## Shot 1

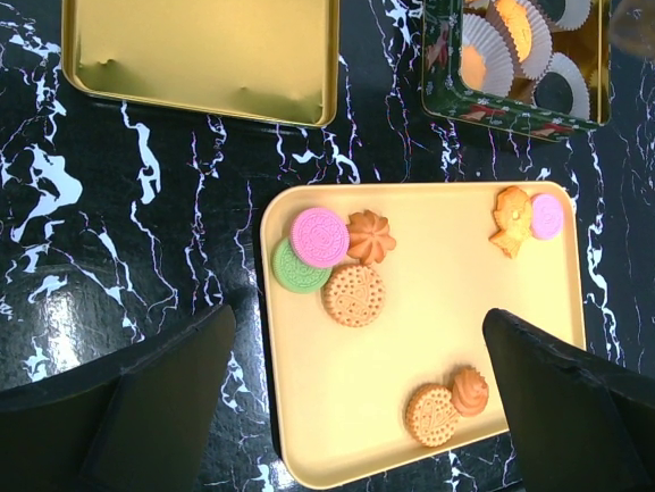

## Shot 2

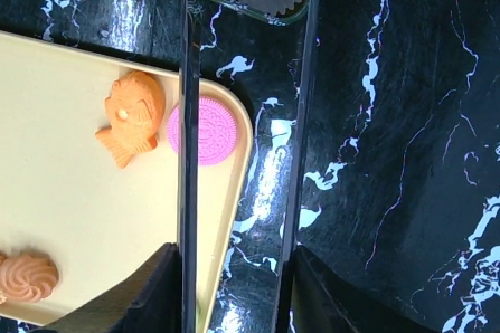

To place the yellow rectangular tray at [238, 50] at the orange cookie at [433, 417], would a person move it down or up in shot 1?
Down.
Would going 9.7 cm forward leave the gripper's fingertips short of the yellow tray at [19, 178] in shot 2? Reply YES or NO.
YES.
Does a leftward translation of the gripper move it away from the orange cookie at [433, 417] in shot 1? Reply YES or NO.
YES.
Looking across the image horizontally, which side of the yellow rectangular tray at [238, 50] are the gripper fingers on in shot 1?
Right.
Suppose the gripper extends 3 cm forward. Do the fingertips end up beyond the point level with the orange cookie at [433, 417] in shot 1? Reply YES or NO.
NO.
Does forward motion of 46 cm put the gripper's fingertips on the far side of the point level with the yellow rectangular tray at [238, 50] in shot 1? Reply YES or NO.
YES.
